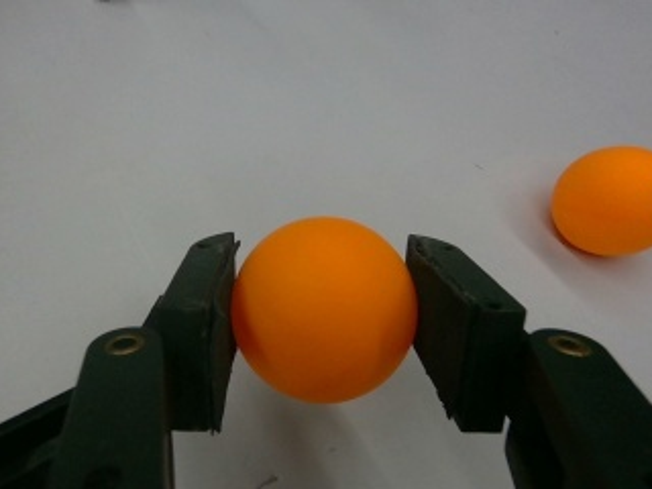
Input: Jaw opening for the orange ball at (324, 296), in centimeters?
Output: It measures about 3.6 centimeters.
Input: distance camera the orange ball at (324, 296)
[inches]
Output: It's 3.1 inches away.
